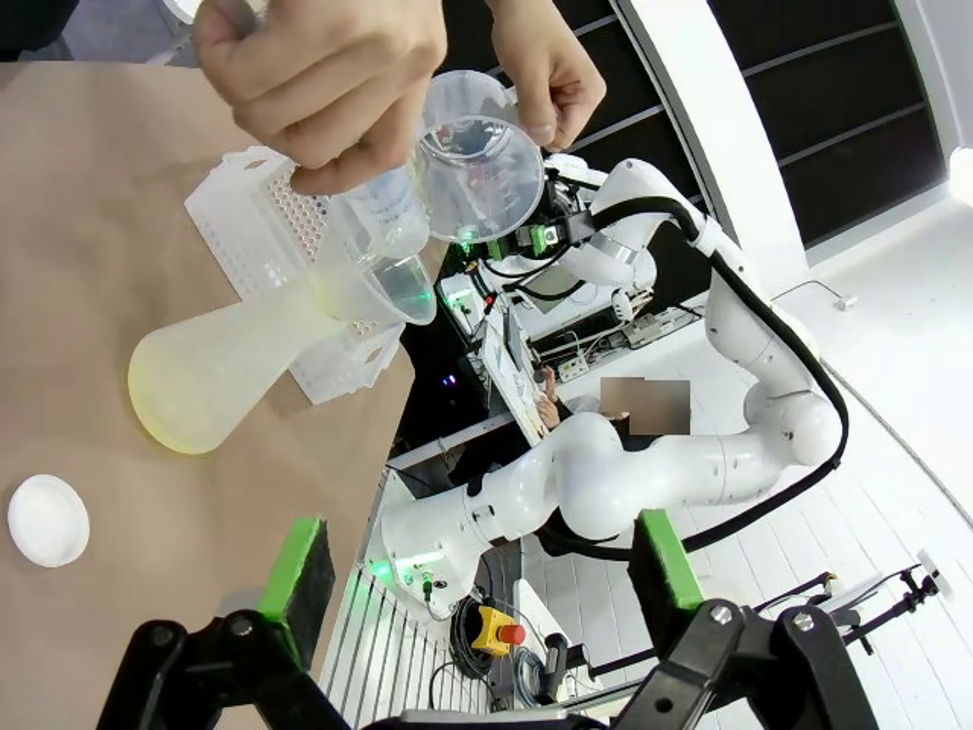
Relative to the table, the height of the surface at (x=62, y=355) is 0.000 meters.
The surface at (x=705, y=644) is 0.308 meters above the table.
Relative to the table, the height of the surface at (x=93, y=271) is 0.000 meters.
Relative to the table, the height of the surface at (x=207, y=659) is 0.223 meters.
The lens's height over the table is 0.312 meters.
